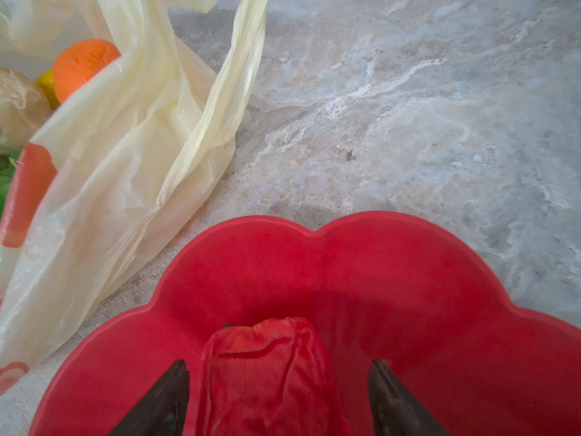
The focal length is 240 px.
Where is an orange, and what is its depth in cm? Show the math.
Position in the image: (93, 53)
Edge pixels: (53, 85), (106, 41)
Apparent size = √((106 − 53)² + (85 − 41)²) = 69 px
Real size ≈ 5.1 cm
Distance = focal length × real size ÷ apparent size = 240 × 5.1 ÷ 69 = 17.7 cm
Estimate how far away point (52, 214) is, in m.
0.110
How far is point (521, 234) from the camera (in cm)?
15.9
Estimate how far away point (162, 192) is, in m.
0.133
